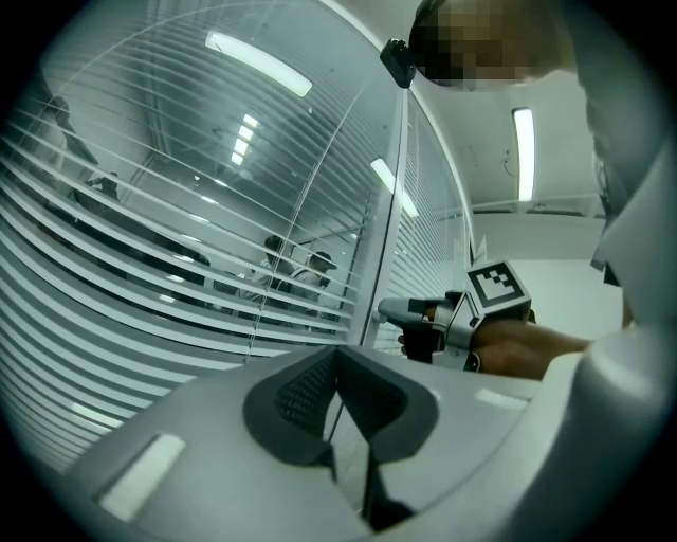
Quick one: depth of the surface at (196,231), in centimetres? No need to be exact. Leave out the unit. 12
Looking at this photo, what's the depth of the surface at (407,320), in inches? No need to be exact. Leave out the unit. 8
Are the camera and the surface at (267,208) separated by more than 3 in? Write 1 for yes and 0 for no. 1
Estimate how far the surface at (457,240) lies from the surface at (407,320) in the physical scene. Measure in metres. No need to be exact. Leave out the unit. 1.08
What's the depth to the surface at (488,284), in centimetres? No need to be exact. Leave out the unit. 14
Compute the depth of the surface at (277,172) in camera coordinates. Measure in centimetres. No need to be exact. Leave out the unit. 18
